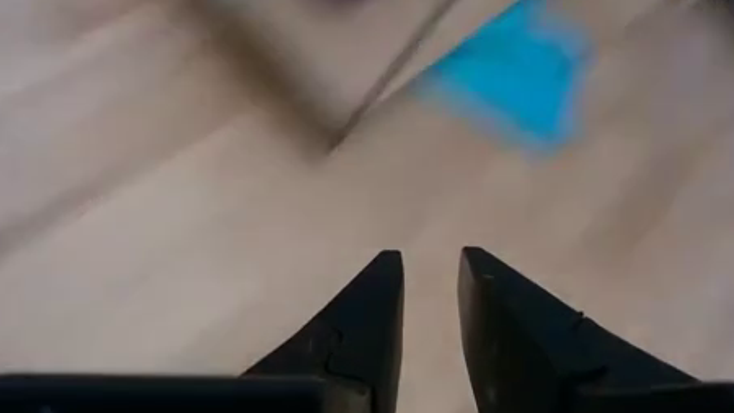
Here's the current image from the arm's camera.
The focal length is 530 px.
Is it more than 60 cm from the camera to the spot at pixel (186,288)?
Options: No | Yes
No
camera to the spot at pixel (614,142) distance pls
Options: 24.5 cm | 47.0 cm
47.0 cm
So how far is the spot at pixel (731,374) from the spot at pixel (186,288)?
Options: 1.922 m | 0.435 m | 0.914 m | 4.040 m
0.435 m
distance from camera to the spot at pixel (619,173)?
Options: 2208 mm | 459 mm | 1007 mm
459 mm
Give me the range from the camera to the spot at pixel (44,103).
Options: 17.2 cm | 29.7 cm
29.7 cm
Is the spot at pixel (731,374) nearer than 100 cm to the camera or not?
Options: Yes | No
Yes
